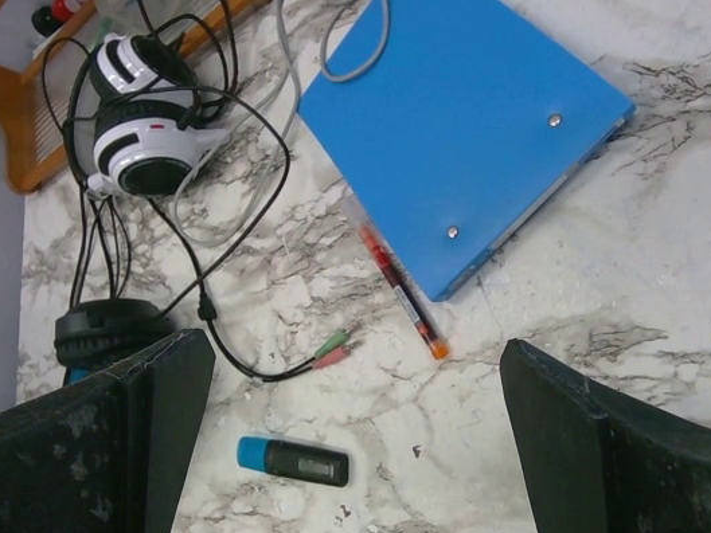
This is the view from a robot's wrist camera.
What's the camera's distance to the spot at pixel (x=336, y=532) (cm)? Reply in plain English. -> I'd estimate 38.5 centimeters.
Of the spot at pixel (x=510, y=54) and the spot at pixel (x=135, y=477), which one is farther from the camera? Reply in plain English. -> The spot at pixel (x=510, y=54).
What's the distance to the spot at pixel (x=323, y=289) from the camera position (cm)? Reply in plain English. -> The spot at pixel (x=323, y=289) sits about 42.0 centimeters away.
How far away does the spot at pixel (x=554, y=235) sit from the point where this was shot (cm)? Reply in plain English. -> The camera is 31.4 centimeters from the spot at pixel (x=554, y=235).
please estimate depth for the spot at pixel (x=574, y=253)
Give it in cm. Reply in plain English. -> 30.6 centimeters from the camera.
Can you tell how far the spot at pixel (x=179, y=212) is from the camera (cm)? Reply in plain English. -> Somewhere near 55.0 centimeters.
